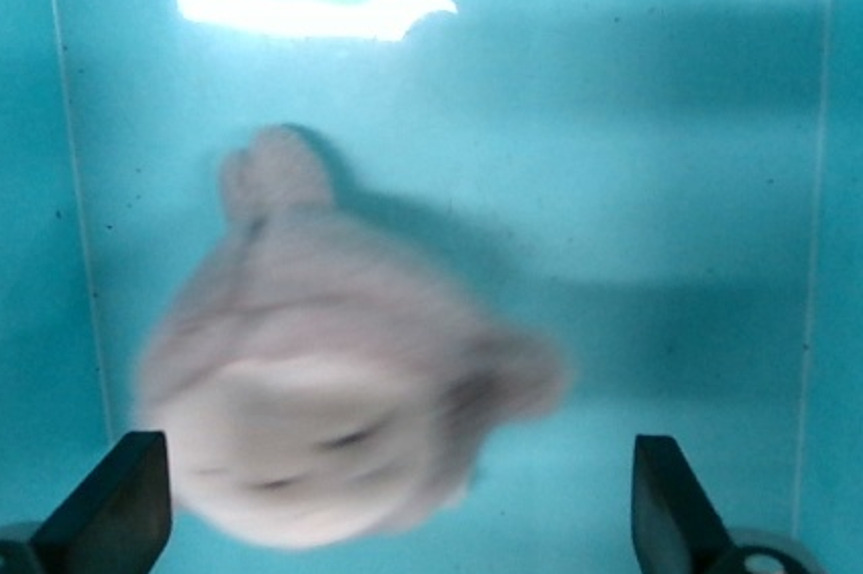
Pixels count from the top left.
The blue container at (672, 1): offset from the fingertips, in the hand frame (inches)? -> right by 2.8 inches; up by 4.2 inches; forward by 2.4 inches
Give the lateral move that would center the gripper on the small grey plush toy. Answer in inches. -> left by 0.8 inches
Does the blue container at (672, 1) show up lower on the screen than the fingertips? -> no
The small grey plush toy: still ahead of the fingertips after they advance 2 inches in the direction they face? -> no
